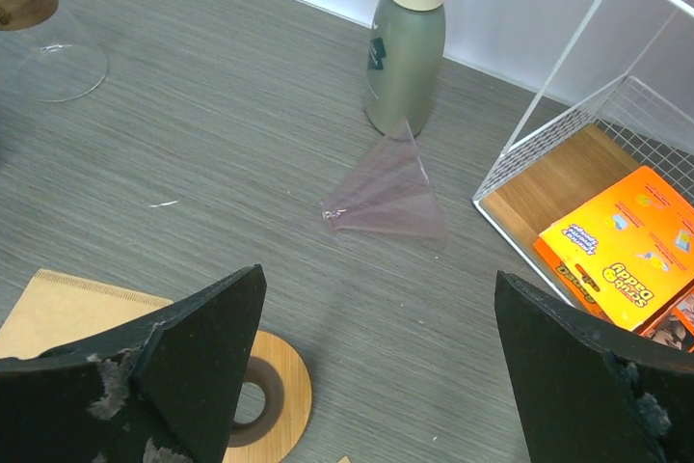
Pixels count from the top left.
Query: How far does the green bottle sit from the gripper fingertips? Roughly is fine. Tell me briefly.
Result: Around 271 mm to the green bottle.
